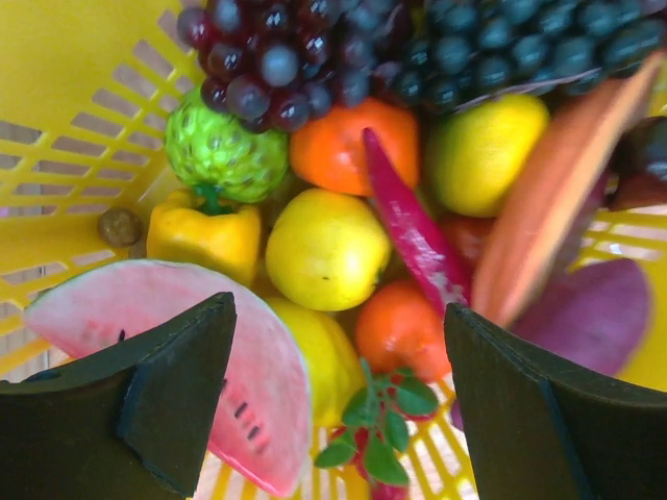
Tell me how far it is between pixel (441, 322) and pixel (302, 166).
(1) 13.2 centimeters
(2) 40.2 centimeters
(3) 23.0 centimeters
1

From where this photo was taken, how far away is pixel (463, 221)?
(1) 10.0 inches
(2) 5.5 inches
1

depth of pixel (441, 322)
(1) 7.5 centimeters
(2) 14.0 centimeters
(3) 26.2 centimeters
3

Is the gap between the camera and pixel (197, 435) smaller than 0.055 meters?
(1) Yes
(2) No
2

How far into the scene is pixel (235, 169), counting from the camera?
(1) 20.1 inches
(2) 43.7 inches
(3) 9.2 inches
3

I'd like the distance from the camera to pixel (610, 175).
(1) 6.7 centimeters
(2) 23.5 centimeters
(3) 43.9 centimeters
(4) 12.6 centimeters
2

